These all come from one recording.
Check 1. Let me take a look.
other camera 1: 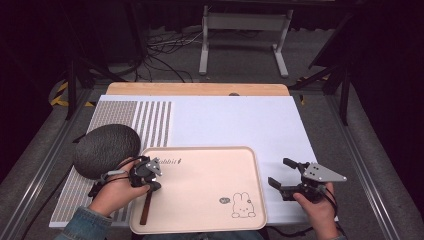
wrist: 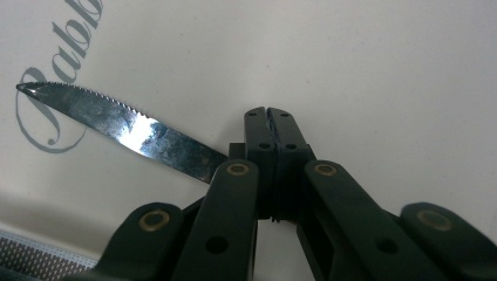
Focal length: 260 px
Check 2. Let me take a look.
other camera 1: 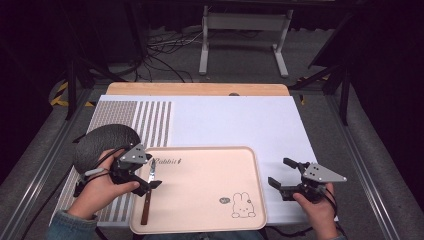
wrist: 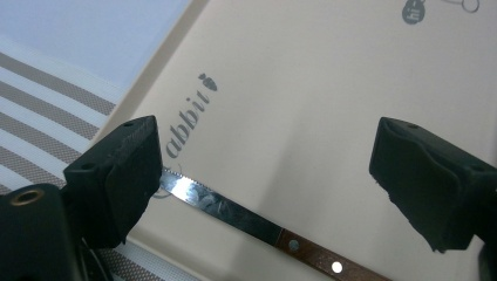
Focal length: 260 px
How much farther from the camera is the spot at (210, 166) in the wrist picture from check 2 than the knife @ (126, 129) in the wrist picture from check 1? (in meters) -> 0.074 meters
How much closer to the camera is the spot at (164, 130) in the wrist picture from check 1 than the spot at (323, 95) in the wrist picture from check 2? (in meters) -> 0.091 meters
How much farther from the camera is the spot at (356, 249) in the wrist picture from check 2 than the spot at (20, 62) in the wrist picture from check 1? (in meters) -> 0.054 meters
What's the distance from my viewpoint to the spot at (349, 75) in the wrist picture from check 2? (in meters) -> roughly 0.206 meters
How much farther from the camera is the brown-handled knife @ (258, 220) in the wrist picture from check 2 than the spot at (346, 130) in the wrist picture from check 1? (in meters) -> 0.055 meters
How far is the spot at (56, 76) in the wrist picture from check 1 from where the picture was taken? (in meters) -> roughly 0.107 meters
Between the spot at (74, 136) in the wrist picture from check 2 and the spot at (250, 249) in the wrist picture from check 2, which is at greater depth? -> the spot at (74, 136) in the wrist picture from check 2
